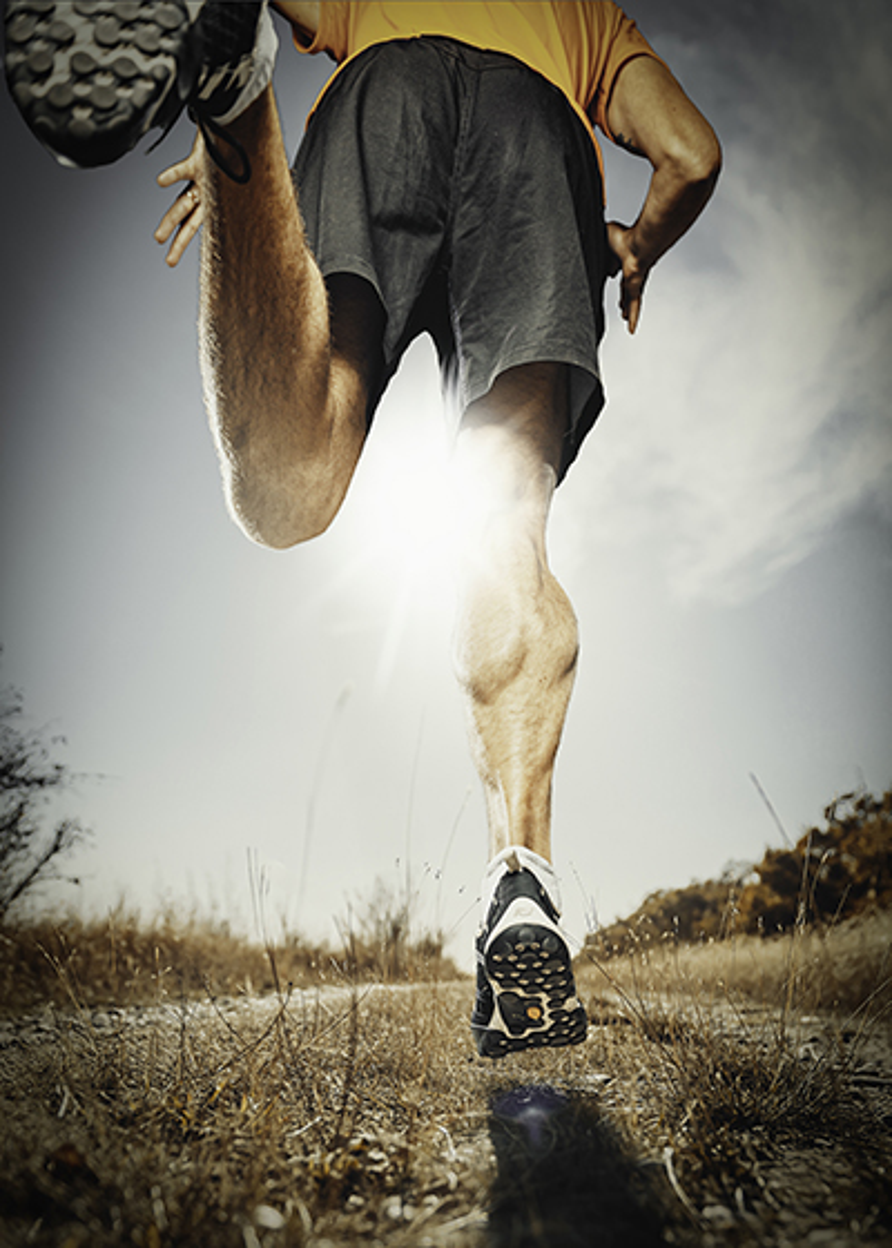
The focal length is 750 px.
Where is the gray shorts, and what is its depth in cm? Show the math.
Location: (464, 215)
Edges: (366, 50), (589, 429)
Size in pixels = √((589 − 366)² + (429 − 50)²) = 440 px
Real size ≈ 62.0 cm
Depth = focal length × real size ÷ size in pixels = 750 × 62.0 ÷ 440 = 105.7 cm
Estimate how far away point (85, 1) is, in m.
0.599
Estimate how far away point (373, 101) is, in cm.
107.2
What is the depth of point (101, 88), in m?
0.590
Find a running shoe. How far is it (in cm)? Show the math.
Location: (522, 961)
Edges: (518, 847), (527, 1048)
Size in pixels = √((527 − 518)² + (1048 − 847)²) = 201 px
Real size ≈ 18.7 cm
Depth = focal length × real size ÷ size in pixels = 750 × 18.7 ÷ 201 = 69.8 cm
